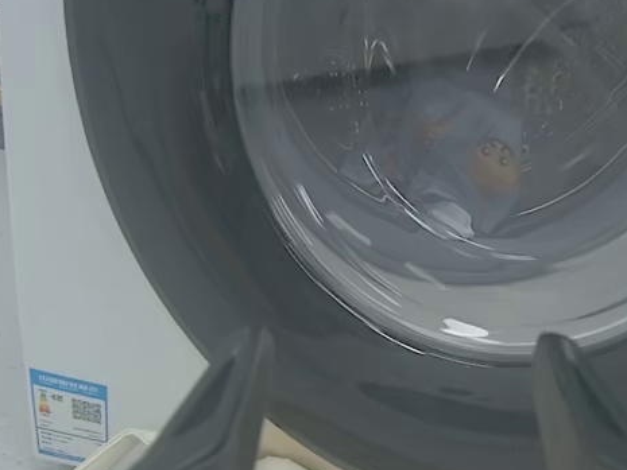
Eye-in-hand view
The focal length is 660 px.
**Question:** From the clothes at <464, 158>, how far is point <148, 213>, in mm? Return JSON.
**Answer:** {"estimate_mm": 242}

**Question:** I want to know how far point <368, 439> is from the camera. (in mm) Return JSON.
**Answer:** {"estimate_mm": 435}

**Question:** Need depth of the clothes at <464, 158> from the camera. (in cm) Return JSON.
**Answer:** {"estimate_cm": 52.7}

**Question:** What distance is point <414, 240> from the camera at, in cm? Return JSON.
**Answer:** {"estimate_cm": 53.7}

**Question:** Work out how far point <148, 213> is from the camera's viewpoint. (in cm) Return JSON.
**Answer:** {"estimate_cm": 46.5}

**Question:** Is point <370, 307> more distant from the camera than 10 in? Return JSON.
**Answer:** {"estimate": true}

